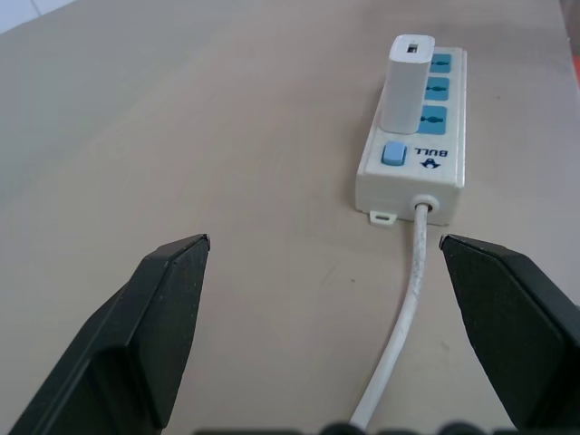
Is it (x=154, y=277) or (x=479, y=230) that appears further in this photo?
(x=479, y=230)

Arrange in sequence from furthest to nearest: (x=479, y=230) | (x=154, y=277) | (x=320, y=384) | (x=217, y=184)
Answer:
(x=217, y=184), (x=479, y=230), (x=320, y=384), (x=154, y=277)

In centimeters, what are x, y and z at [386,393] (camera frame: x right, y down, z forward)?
(4.0, 7.4, 15.0)

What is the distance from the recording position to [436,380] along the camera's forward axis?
153mm

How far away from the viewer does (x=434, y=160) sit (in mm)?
195

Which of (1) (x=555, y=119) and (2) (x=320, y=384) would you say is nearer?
(2) (x=320, y=384)

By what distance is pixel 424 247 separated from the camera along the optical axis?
19.0 cm

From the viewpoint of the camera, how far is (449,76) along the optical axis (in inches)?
9.85

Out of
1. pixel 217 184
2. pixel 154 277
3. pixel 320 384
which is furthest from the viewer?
pixel 217 184

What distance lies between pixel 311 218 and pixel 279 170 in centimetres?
5.1

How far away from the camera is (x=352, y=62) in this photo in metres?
0.343

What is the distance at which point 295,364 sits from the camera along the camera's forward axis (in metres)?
0.163

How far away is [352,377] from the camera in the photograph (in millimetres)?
157

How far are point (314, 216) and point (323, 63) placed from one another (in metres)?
0.195

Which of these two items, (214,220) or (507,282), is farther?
(214,220)

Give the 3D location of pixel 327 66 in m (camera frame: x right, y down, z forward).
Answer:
(0.036, -0.147, 0.343)

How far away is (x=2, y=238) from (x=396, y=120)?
0.268 meters

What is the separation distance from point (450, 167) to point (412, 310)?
0.259 feet

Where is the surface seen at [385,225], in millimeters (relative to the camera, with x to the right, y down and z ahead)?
(55, 4, 209)

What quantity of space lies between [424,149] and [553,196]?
90mm

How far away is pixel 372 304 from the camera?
7.08 inches

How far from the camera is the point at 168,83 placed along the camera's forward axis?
35.2 cm

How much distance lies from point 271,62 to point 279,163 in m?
0.155
